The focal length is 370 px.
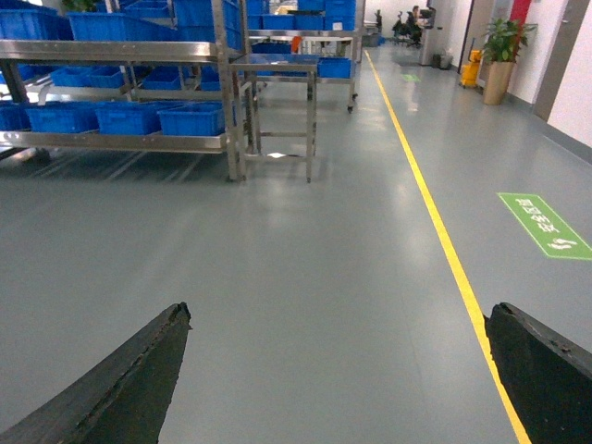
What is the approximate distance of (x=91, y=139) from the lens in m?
2.42

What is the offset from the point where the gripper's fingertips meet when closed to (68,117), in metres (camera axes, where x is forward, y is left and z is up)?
(2.271, 1.512, 0.740)

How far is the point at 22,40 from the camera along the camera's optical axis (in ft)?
7.15

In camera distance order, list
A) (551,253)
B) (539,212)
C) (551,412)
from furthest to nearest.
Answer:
1. (539,212)
2. (551,253)
3. (551,412)

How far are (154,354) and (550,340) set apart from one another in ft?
0.29

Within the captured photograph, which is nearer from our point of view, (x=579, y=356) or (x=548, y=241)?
(x=579, y=356)

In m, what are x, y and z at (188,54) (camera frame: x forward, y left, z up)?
(2.122, 0.660, 1.006)

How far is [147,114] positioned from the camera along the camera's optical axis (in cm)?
245.4

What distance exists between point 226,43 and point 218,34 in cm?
6.1

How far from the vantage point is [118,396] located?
0.07 metres

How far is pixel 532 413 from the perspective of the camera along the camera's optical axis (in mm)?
84

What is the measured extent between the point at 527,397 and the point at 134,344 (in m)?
0.09

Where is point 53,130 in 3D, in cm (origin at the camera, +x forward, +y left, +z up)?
(241.5, 163.3, 64.5)

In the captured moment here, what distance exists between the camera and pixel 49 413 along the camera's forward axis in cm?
6.3

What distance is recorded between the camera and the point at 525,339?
8.5 cm

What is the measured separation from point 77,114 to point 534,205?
3.00 metres

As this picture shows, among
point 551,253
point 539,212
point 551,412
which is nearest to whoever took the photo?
point 551,412

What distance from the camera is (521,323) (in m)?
0.09

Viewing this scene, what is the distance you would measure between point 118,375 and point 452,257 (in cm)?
196.6

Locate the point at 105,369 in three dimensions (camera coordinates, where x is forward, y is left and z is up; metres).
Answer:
(0.073, 0.039, -0.028)

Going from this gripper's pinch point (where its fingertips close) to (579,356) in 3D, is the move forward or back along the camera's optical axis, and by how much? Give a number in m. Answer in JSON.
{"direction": "back", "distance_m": 0.021}

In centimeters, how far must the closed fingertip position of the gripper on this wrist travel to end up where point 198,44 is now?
233.9

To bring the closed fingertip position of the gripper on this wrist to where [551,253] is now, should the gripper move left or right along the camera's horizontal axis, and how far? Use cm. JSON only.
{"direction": "right", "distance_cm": 126.1}

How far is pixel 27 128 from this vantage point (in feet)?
8.24

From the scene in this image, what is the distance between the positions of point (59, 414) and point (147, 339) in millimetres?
22

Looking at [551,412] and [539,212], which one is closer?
[551,412]
